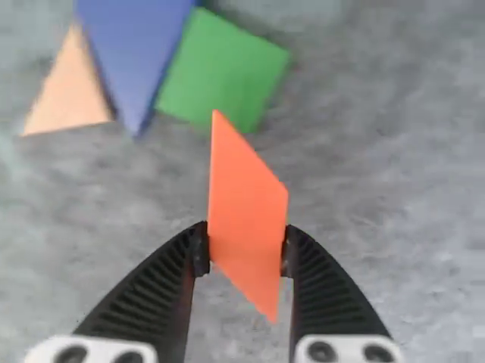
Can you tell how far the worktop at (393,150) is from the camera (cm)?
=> 14.1 centimetres
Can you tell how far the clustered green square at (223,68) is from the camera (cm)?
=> 12.4 centimetres
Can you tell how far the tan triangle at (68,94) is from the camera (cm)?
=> 12.9 centimetres
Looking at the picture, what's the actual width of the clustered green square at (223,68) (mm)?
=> 37 millimetres
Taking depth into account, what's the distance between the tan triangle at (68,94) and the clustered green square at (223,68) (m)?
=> 0.059 metres
